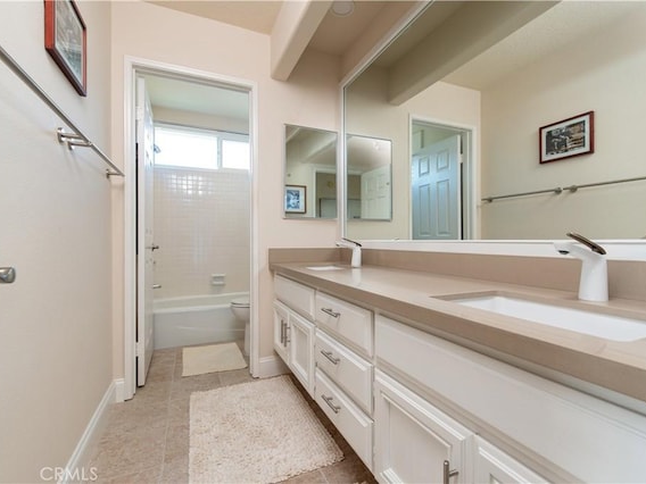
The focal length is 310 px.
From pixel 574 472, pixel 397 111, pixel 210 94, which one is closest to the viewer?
pixel 574 472

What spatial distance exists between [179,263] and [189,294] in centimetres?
38

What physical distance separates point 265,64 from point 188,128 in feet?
6.03

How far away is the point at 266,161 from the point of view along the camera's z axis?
2224 mm

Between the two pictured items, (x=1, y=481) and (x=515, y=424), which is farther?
(x=1, y=481)

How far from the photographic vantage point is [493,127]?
1.26 meters

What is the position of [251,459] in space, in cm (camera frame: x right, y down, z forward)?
(-31, 95, 136)

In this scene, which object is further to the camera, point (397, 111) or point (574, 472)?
point (397, 111)

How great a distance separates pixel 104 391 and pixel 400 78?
8.01 ft

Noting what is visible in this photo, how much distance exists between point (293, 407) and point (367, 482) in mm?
653

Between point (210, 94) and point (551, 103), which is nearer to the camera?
point (551, 103)

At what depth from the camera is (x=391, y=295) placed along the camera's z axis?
2.89 ft

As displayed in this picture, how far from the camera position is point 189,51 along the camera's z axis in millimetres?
2046

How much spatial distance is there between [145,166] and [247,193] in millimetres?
1791

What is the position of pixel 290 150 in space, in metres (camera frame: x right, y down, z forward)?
(-0.23, -0.67, 2.29)

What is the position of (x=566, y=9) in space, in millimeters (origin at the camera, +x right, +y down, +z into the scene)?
(834, -794, 1027)

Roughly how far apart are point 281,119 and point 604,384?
7.35 ft

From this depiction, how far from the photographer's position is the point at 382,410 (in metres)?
0.94

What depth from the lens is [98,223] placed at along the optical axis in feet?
5.39

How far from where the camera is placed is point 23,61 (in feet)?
3.04

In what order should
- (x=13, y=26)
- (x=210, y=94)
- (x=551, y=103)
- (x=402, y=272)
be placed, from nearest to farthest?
(x=13, y=26) < (x=551, y=103) < (x=402, y=272) < (x=210, y=94)

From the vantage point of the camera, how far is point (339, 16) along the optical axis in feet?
6.45

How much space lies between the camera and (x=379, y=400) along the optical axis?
0.96 metres
